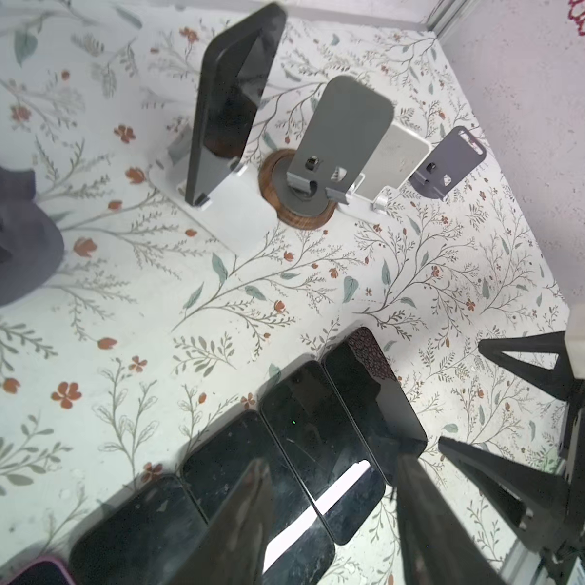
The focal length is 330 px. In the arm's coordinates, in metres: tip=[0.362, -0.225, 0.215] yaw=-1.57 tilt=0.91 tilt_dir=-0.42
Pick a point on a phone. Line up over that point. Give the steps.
Phone: pixel (357, 366)
Spot straight below the gripper: (214, 438)
Error right in the image: about 0.138 m
Error up in the image: about 0.060 m
Image right, in the arm's axes = (cos(yaw), sin(yaw)) = (cos(-1.57), sin(-1.57)) = (0.001, -1.000)
Image up, in the arm's axes = (-sin(yaw), cos(yaw)) = (1.000, 0.001)
Move = error right * image right + error up * image up = 0.138 * (0.001, -1.000) + 0.060 * (1.000, 0.001) = (0.060, -0.138) m
New position = tip + move = (0.362, -0.225) + (0.060, -0.138) = (0.422, -0.363) m
Distance to move = sqrt(0.060^2 + (-0.138)^2) = 0.150 m
Lined up before the move (within 0.02 m)? 0.150 >= 0.02, so no
